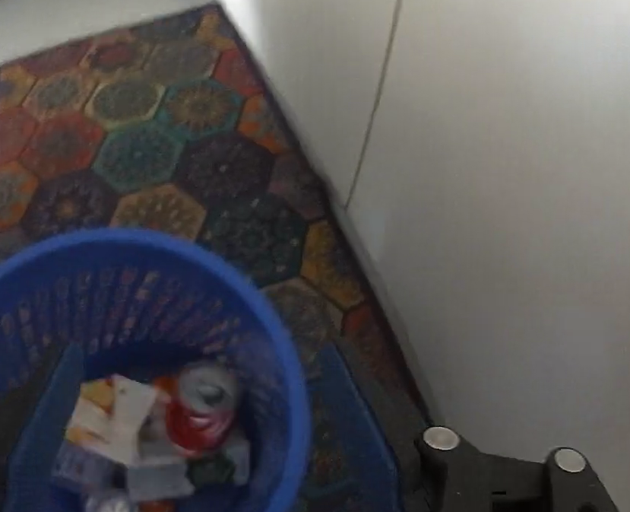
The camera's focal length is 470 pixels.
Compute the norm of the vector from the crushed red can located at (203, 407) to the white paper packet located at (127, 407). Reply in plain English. Around 71 mm.
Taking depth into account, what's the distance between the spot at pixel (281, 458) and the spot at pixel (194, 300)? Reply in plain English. It's about 143 mm.
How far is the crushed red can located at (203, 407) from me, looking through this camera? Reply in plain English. Close to 407 mm.
